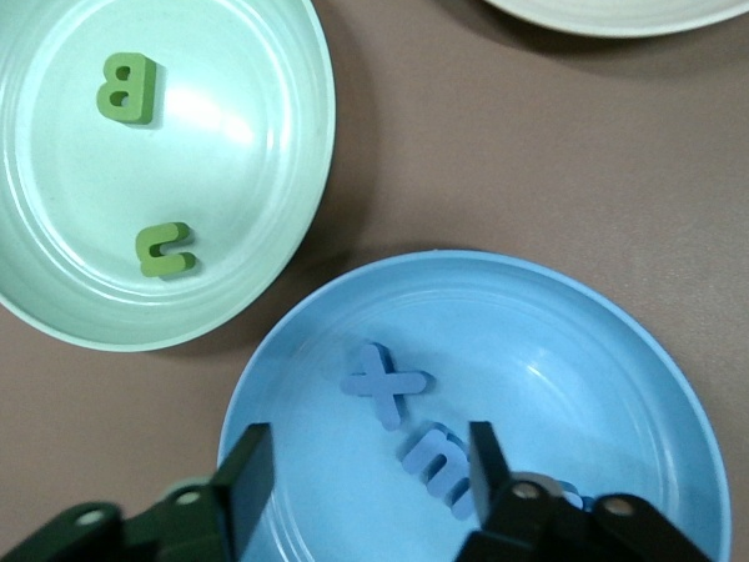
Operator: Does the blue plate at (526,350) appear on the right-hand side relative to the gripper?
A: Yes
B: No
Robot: A: Yes
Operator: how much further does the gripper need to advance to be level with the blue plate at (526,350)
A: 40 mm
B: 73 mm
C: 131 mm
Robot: A: 40 mm
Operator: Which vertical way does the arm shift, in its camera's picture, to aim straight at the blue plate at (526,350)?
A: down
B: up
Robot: B: up
